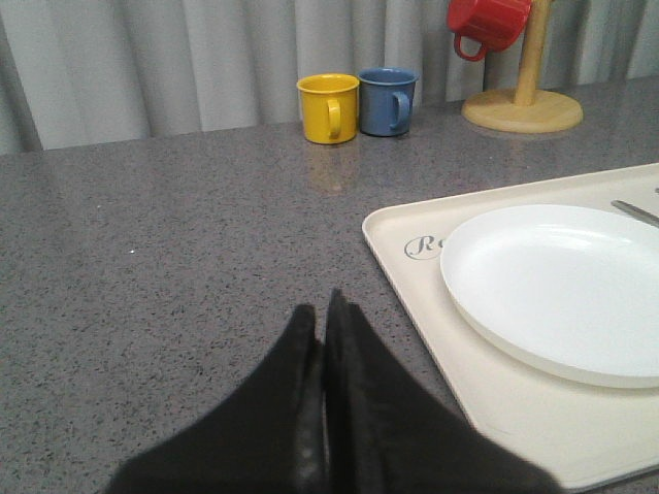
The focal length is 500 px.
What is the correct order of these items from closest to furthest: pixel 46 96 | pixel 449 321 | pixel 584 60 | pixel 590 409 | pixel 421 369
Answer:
1. pixel 590 409
2. pixel 421 369
3. pixel 449 321
4. pixel 46 96
5. pixel 584 60

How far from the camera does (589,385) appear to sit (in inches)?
11.39

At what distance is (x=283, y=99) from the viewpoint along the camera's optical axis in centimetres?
68.5

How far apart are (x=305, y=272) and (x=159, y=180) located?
24.4 cm

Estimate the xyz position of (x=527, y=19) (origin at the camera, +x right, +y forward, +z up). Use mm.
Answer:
(226, 572, 261)

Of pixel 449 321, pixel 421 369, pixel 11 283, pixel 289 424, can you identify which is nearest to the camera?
pixel 289 424

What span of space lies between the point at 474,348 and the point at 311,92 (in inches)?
14.64

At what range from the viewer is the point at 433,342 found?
31.1 cm

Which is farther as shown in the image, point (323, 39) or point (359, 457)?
point (323, 39)

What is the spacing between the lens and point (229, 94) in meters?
0.652

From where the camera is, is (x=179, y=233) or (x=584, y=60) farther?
(x=584, y=60)

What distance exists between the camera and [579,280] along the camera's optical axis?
365mm

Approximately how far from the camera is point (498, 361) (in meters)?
0.307

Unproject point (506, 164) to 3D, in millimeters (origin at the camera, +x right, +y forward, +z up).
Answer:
(191, 543, 89)

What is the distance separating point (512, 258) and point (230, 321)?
0.216 m

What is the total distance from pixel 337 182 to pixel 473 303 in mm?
226

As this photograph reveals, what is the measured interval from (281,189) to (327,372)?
0.418 metres

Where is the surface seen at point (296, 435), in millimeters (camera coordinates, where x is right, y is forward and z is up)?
(-4, 67, -24)

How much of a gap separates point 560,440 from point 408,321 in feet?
0.373

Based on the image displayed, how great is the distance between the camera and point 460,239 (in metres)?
0.393

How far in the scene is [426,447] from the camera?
6.5 centimetres

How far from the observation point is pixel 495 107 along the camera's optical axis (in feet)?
2.171

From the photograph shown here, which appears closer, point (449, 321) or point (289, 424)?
point (289, 424)
